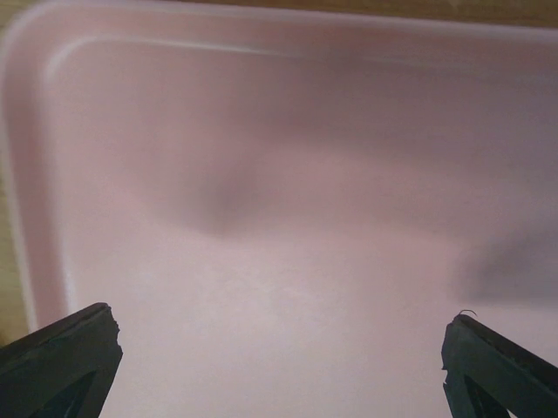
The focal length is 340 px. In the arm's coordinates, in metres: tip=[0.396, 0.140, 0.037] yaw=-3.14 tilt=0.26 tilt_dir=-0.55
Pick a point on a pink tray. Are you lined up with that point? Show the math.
Pink tray: pixel (285, 191)
Going straight down, the gripper lands at: (298, 286)
Gap right in the image ≈ -0.005 m
Gap up in the image ≈ 0.033 m
Image right, in the arm's axes = (cos(yaw), sin(yaw)) = (cos(-3.14), sin(-3.14)) = (-1.000, -0.002)
Image up, in the arm's axes = (-sin(yaw), cos(yaw)) = (0.002, -1.000)
Move = gap right × image right + gap up × image up = -0.005 × (-1.000, -0.002) + 0.033 × (0.002, -1.000) = (0.005, -0.033) m
Goal = tip + move = (0.396, 0.140) + (0.005, -0.033) = (0.401, 0.107) m
Length of the move = √(0.005² + (-0.033)²) = 0.033 m
Lined up (within 0.02 m)? 0.033 ≥ 0.02, so no
